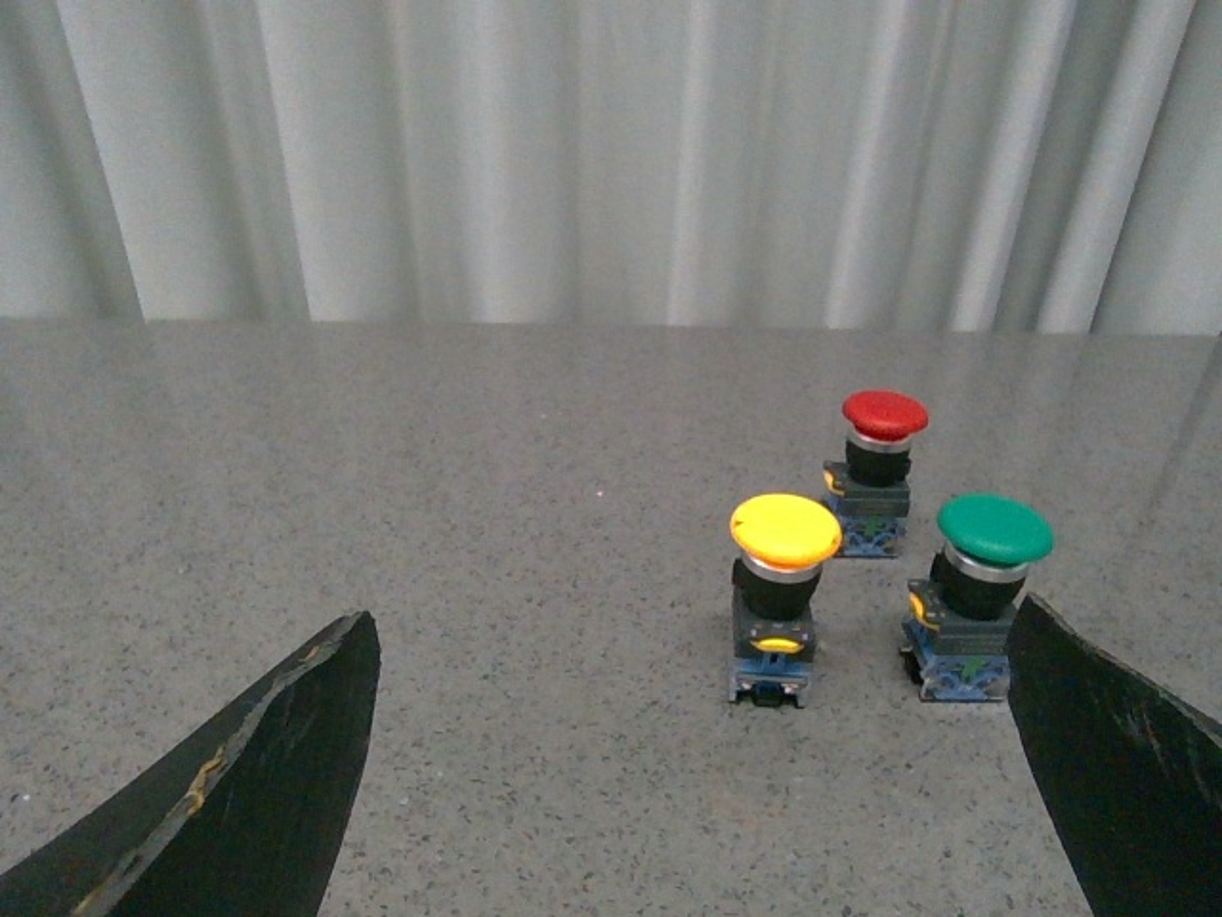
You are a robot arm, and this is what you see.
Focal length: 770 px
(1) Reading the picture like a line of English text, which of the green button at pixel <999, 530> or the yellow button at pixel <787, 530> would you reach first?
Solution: The yellow button
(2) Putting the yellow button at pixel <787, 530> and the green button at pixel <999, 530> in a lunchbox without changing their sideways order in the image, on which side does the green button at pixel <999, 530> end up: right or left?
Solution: Right
